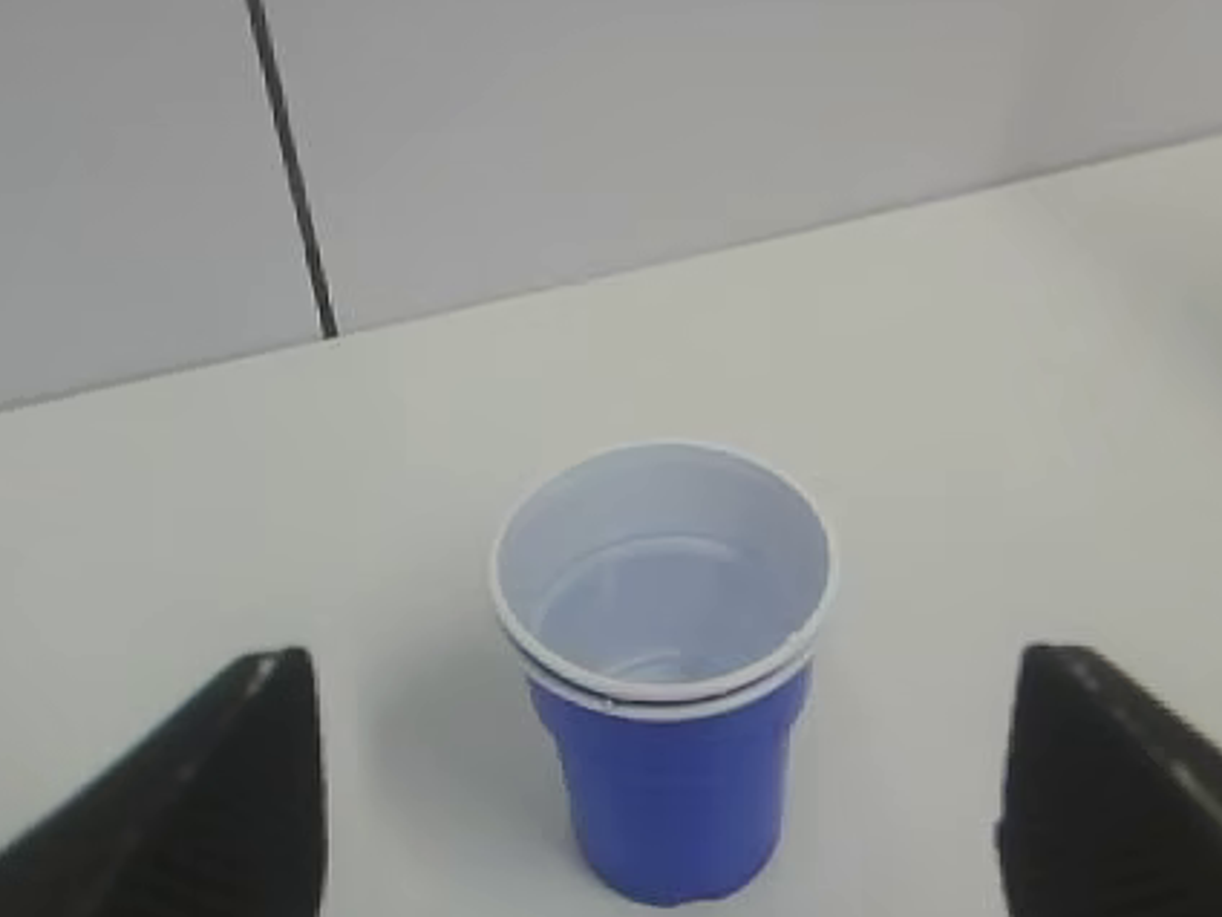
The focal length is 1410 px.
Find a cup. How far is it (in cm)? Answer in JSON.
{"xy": [664, 575], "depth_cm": 31.4}
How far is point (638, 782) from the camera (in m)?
0.28
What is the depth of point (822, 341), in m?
0.49
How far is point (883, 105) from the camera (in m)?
0.53
